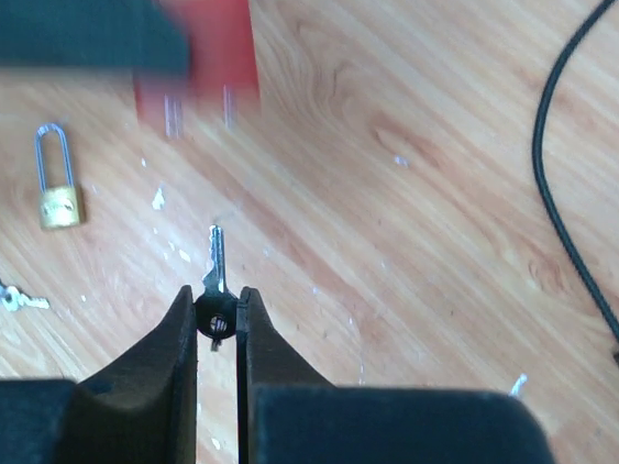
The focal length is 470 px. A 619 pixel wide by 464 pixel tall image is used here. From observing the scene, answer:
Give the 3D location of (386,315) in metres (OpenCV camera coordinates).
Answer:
(0.047, 0.052, 0.306)

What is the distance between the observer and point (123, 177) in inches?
12.32

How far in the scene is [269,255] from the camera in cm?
30.9

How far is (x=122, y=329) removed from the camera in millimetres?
309

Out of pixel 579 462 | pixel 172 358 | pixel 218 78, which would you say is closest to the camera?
pixel 172 358

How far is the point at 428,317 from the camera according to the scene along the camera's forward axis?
30.6 centimetres

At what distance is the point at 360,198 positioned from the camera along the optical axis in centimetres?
31.0

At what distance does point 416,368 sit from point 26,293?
26.9 cm

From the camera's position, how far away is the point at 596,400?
0.302 m

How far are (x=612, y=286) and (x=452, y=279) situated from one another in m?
0.091

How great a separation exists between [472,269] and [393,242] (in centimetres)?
5.0

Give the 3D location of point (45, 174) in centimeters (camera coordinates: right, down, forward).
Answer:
(-18.7, -4.1, 31.3)

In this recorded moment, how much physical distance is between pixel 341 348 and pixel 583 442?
15.0cm

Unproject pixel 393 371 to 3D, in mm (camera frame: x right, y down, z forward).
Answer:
(51, 87, 305)

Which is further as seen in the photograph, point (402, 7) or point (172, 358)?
point (402, 7)

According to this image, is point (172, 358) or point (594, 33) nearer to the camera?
point (172, 358)

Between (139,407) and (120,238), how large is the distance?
27.9 centimetres

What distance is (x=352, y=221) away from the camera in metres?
0.309

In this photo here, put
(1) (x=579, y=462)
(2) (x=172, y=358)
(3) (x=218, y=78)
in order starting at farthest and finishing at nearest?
(1) (x=579, y=462) > (3) (x=218, y=78) > (2) (x=172, y=358)

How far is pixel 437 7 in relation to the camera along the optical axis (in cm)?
31.4

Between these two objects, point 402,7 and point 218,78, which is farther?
point 402,7

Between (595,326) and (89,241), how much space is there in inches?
12.77

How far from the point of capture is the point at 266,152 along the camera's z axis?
0.312 m
